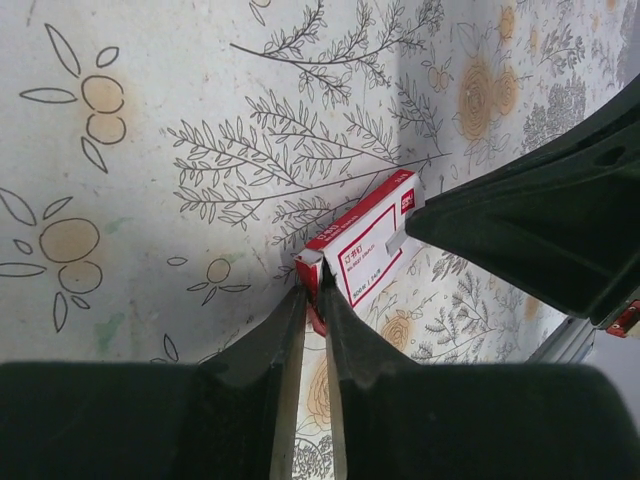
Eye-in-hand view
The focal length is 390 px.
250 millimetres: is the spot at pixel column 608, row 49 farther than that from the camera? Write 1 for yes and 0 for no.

1

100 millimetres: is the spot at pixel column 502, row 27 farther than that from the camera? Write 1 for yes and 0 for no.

1

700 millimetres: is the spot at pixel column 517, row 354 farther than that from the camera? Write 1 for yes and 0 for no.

0

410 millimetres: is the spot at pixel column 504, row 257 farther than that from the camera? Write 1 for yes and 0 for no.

0

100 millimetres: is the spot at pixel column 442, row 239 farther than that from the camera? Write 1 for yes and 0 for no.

1

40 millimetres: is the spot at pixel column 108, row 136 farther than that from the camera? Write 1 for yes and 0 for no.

1

